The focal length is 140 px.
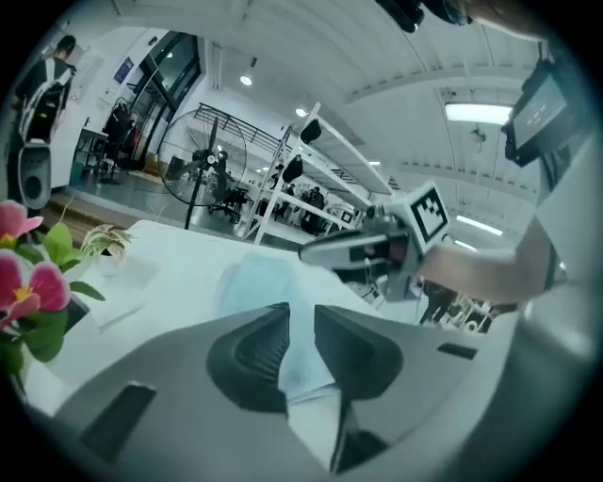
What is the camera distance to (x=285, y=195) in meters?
1.28

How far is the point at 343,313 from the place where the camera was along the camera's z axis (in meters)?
0.09

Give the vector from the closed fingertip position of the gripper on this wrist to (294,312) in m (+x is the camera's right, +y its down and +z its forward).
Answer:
(-0.021, 0.105, 0.171)

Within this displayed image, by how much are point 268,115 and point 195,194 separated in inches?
261.67

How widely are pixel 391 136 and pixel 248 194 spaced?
2.79 m

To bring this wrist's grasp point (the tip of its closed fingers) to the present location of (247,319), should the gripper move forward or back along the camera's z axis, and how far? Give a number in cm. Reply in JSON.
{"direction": "back", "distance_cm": 3.7}

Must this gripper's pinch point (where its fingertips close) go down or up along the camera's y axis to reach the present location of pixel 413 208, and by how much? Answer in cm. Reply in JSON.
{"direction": "up", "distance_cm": 8.4}

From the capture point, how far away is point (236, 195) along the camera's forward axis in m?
2.37

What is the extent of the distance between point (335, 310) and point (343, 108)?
2.68 metres

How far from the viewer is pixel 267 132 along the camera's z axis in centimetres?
556.3

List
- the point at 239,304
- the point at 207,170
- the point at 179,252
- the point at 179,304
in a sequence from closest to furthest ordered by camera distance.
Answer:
1. the point at 179,304
2. the point at 239,304
3. the point at 179,252
4. the point at 207,170

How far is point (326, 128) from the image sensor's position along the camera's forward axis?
1.21 metres

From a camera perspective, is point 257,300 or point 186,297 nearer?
point 186,297

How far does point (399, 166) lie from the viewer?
263.0 centimetres

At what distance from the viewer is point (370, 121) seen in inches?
74.97

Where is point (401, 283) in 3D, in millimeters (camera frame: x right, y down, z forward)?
(132, 61, 158)

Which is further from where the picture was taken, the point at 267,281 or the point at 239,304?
the point at 267,281

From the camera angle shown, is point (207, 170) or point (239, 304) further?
point (207, 170)

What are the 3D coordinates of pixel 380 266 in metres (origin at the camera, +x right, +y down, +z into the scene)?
(0.106, 0.040, 0.174)

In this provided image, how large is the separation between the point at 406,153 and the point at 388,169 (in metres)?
0.50

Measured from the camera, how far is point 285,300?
0.31 meters

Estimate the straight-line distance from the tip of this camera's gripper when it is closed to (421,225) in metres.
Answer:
0.14

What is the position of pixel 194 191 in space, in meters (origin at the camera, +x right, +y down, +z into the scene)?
(-0.901, -0.391, 1.017)

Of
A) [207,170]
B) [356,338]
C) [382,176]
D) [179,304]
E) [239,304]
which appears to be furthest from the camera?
[382,176]

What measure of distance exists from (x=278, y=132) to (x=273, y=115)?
2.735 feet

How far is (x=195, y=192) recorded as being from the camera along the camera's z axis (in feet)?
3.36

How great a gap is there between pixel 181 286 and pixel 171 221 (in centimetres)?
179.6
